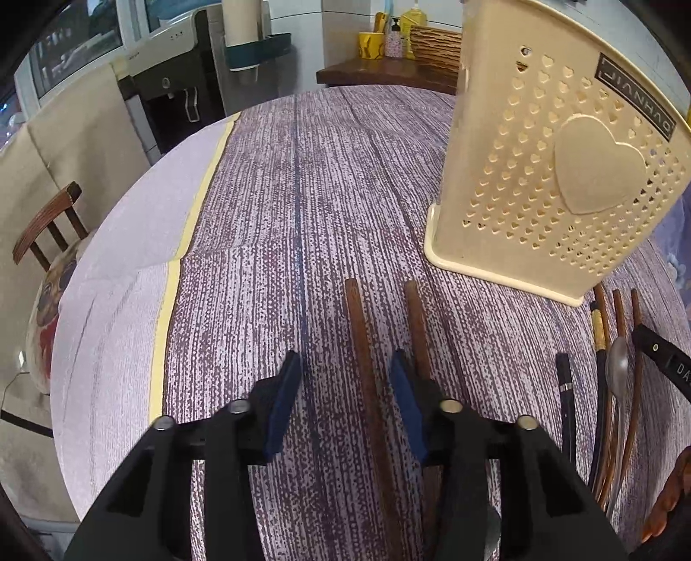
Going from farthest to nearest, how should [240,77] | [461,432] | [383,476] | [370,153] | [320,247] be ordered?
[240,77] > [370,153] > [320,247] > [383,476] > [461,432]

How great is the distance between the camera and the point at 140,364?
12.2 cm

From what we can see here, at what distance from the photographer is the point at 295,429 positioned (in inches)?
4.31

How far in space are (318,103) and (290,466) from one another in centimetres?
41.6

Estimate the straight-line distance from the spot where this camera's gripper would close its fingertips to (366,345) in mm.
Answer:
12

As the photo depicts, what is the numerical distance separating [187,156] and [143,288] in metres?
0.19

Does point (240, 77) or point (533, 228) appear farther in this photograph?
point (240, 77)

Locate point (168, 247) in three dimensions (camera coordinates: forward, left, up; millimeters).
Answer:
(171, 139, 33)

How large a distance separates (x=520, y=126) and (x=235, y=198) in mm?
203

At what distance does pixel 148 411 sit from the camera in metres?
0.11

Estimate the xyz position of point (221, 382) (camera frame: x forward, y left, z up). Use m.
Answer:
(0.120, 0.065, -0.048)

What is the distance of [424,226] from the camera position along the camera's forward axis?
0.18 m

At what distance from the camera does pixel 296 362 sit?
0.376ft

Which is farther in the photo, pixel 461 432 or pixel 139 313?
pixel 139 313

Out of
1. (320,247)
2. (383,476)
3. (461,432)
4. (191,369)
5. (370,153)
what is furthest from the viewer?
(370,153)

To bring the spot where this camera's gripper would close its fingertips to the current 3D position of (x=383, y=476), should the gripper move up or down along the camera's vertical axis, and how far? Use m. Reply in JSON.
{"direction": "down", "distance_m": 0.049}

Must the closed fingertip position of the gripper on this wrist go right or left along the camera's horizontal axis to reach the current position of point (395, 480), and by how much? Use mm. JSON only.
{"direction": "right", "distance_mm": 23}

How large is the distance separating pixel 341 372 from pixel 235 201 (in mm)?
160

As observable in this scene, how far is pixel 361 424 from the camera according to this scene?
0.11 metres

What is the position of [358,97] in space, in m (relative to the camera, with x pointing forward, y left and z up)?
(0.332, -0.019, 0.299)

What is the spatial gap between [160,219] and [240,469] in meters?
0.23

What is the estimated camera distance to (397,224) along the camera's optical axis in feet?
0.57

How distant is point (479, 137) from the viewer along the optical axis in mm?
84

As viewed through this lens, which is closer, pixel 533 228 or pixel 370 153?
pixel 533 228

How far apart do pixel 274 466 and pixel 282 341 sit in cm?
6.4

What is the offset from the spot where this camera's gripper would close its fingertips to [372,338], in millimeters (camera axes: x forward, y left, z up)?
(3, -14, 10)

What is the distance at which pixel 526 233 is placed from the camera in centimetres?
11.5
